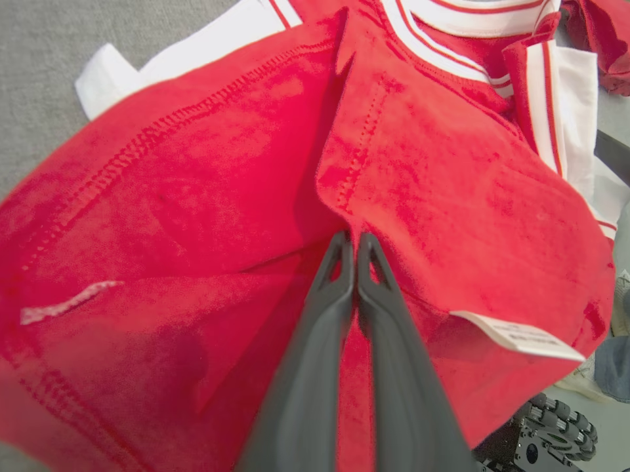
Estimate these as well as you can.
(1) Which one's nearer, the spot at (399, 220) or the spot at (221, 358)?
Solution: spot at (221, 358)
(2) How much is the distance from the spot at (25, 140) to the spot at (424, 257)? (Unit: inches) Leave out the unit.
Solution: 5.7
(3) Tell me how far into the scene the spot at (424, 257) sits, measured from the camera. (Unit: inches) Leave out the unit.
Solution: 5.0
(4) What depth does the camera see the spot at (25, 140) at? (Unit: inches) Leave out the unit.
Solution: 4.2
(5) What's the depth of the spot at (342, 46) in this frame? (Unit: inches) Leave out the unit.
Solution: 5.8
(6) So how far away from us is the spot at (281, 179) in this picture? (Unit: inches) Leave out the unit.
Solution: 5.1
(7) What distance is there between the spot at (399, 220) and the spot at (342, 46)? (Unit: inches) Leave out the unit.
Solution: 3.5
